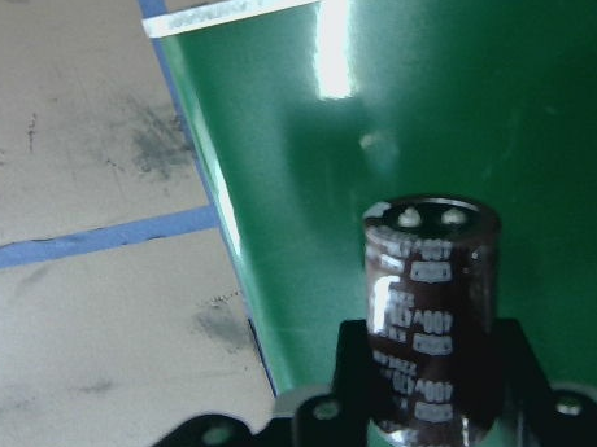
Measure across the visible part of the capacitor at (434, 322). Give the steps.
Real size ≈ 2.7 cm
Endpoints: (367, 323), (492, 322)
Size in pixels = √((492 - 367)² + (323 - 322)²) = 125 px
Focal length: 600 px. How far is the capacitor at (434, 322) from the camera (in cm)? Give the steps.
Distance from the camera = focal length × real size / size in pixels = 600 × 2.7 / 125 = 13.0 cm
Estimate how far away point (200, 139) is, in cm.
17.3
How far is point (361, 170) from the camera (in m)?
0.17
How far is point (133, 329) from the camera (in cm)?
27.7
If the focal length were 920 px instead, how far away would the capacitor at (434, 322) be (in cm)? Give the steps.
Distance from the camera = focal length × real size / size in pixels = 920 × 2.7 / 125 = 19.9 cm
